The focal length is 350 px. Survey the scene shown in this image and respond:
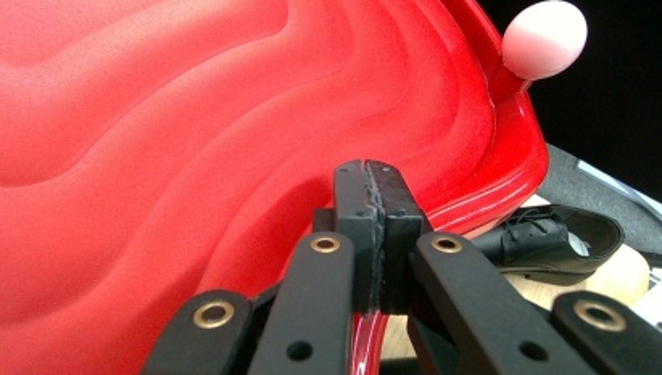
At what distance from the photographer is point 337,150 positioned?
119mm

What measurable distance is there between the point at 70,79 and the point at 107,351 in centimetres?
6.4

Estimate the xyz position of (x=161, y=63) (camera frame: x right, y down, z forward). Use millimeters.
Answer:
(-46, -34, 94)

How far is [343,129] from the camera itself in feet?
0.401

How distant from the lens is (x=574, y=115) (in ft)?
4.188

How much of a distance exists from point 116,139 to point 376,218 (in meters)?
0.066

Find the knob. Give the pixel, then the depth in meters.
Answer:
[545, 39], 0.138 meters

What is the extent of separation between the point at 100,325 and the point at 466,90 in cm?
16.0

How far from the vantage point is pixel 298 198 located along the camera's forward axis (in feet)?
0.340

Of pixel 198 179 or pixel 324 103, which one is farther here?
pixel 324 103

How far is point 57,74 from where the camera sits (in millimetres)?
81

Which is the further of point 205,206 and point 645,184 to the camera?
point 645,184

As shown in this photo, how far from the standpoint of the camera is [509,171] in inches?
5.24

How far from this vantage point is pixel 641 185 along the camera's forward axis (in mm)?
1375

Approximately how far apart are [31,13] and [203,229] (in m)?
0.064

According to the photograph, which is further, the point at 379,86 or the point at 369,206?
the point at 379,86

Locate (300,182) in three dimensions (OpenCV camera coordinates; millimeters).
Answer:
(-9, -2, 107)

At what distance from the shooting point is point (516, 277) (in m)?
0.471
